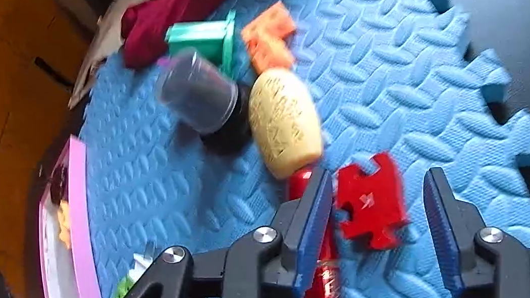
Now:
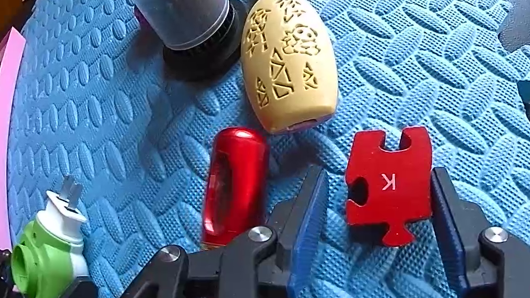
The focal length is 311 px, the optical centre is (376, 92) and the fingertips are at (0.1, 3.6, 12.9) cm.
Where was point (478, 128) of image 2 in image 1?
[445, 139]
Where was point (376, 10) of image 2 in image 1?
[351, 60]
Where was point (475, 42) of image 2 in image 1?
[436, 63]
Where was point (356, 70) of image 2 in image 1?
[341, 116]
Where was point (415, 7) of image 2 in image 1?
[382, 47]
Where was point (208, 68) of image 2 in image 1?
[235, 140]
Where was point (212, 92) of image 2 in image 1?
[241, 158]
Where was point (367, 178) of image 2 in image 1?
[351, 201]
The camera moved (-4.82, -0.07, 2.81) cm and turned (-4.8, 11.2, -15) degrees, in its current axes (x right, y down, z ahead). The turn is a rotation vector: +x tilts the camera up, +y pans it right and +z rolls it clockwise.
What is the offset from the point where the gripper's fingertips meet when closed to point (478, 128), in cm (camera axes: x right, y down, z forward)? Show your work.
Match in image 1: (445, 139)
Lens distortion: small
Corrected for the turn = (445, 139) rotated by (4.8, -11.2, 15) degrees = (373, 120)
Shift in x = 373 - 478 = -105 px
Pixels from centre = 373 - 376 = -3 px
Depth = (focal length * move right - pixels from centre * move ahead) / shift = (311 * (-4.82) - (-3) * 2.81) / (-105) = (-1499.02 - (-8.43)) / (-105) = -1490.59 / (-105) = 14.2 cm
Right of the camera: about 4.8 cm
Down from the camera: about 1.7 cm
Offset = (right, down, depth) - fingertips = (4.8, 1.7, 14.2) - (0.1, 3.6, 12.9) = (4.7, -1.9, 1.3) cm
Between the fingers? no
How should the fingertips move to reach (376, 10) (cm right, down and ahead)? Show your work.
Match in image 1: (351, 60)
Lens distortion: small
Corrected for the turn = (351, 60) rotated by (4.8, -11.2, 15) degrees = (301, 18)
Shift in x = 301 - 376 = -75 px
Pixels from centre = 301 - 376 = -75 px
Depth = (focal length * move right - pixels from centre * move ahead) / shift = (311 * (-4.82) - (-75) * 2.81) / (-75) = (-1499.02 - (-210.75)) / (-75) = -1288.27 / (-75) = 17.2 cm
Right of the camera: about 0.0 cm
Down from the camera: about -4.7 cm
Offset = (right, down, depth) - fingertips = (0.0, -4.7, 17.2) - (0.1, 3.6, 12.9) = (-0.1, -8.3, 4.3) cm
Between the fingers? no
